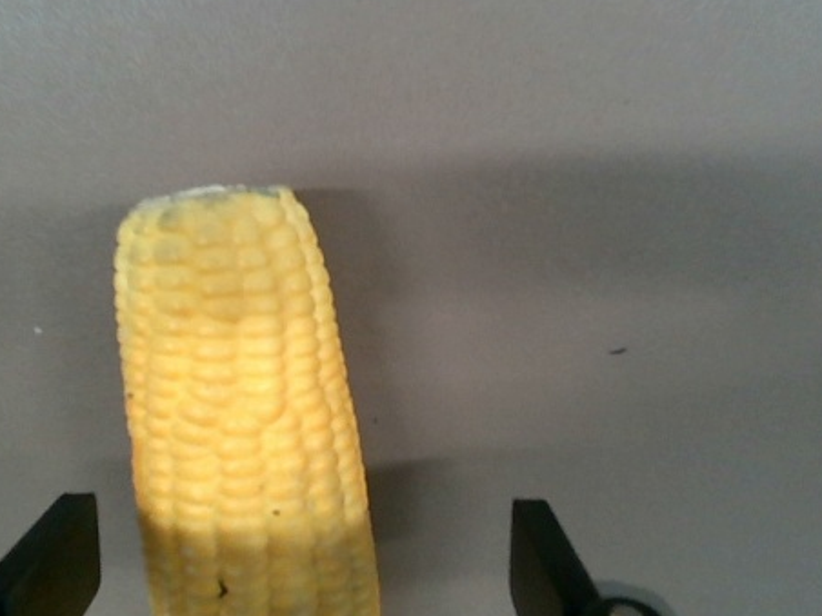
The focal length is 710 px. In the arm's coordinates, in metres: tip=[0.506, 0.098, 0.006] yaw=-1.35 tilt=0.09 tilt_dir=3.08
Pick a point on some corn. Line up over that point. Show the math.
Corn: at (246, 447)
Going straight down, the gripper lands at: (311, 514)
Gap right in the picture: about -0.008 m
Gap up in the picture: about 0.035 m
Picture right, in the arm's axes = (cos(yaw), sin(yaw)) = (cos(-1.35), sin(-1.35)) = (0.219, -0.976)
Picture up, in the arm's axes = (-sin(yaw), cos(yaw)) = (0.976, 0.219)
Move = gap right * picture right + gap up * picture up = -0.008 * (0.219, -0.976) + 0.035 * (0.976, 0.219) = (0.032, 0.015) m
Target = tip + move = (0.506, 0.098) + (0.032, 0.015) = (0.538, 0.113) m
Length of the move = sqrt(0.032^2 + 0.015^2) = 0.035 m
Already lined up (within 0.02 m)? 0.035 >= 0.02, so no
